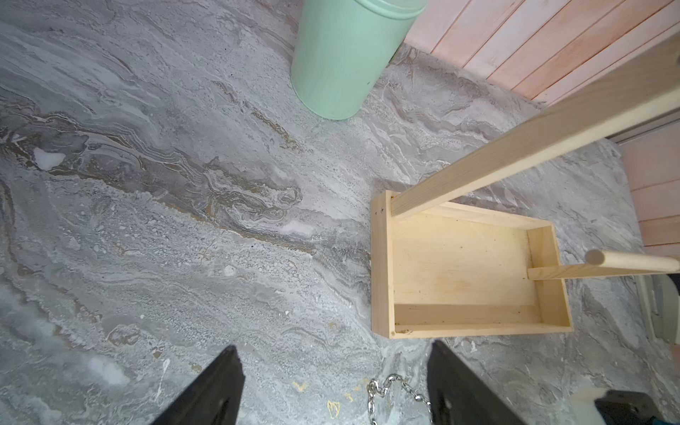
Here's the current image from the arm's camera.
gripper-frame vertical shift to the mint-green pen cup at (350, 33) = 13 cm up
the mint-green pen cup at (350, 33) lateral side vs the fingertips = right
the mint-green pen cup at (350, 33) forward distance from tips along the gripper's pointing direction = 19 cm
